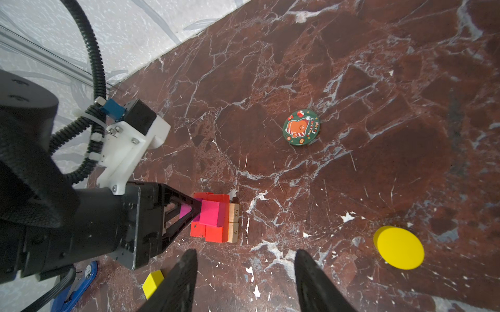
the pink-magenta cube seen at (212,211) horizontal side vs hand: left
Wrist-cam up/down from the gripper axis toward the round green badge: up
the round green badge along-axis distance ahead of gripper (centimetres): 16.7
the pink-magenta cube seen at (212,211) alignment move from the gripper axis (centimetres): left by 3.8, down by 7.8
